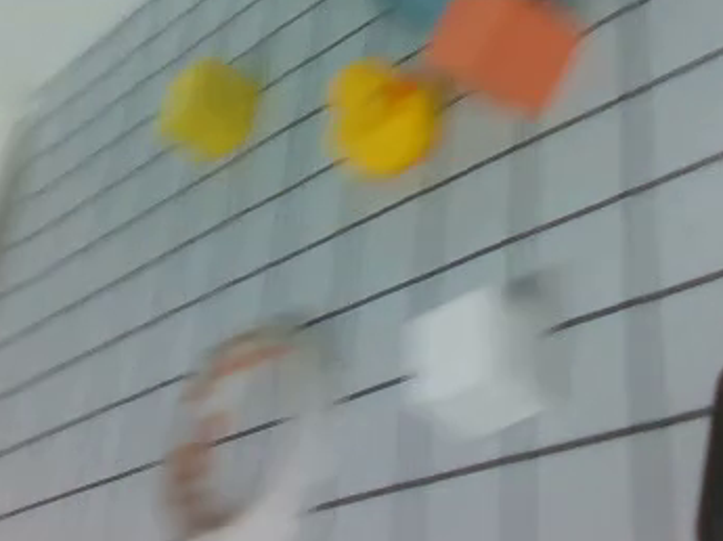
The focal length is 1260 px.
the white cube width estimate:
48 millimetres
the white cube camera range:
381 millimetres
